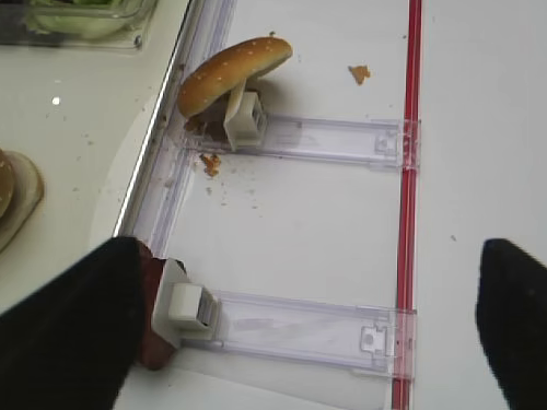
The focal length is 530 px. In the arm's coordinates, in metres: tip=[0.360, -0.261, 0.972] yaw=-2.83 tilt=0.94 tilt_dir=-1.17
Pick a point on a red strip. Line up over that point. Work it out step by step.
Red strip: pixel (411, 115)
Where the gripper would land: (352, 393)
Gap right in the image ≈ 0.052 m
Gap up in the image ≈ 0.187 m
Image right, in the arm's axes = (cos(yaw), sin(yaw)) = (cos(-2.83), sin(-2.83)) = (-0.952, -0.307)
Image up, in the arm's axes = (-sin(yaw), cos(yaw)) = (0.307, -0.952)
Move = gap right × image right + gap up × image up = 0.052 × (-0.952, -0.307) + 0.187 × (0.307, -0.952) = (0.008, -0.194) m
Target = tip + move = (0.360, -0.261) + (0.008, -0.194) = (0.368, -0.455) m
Length of the move = √(0.008² + (-0.194)²) = 0.194 m
Lined up to begin with (within 0.02 m)? 0.194 ≥ 0.02, so no
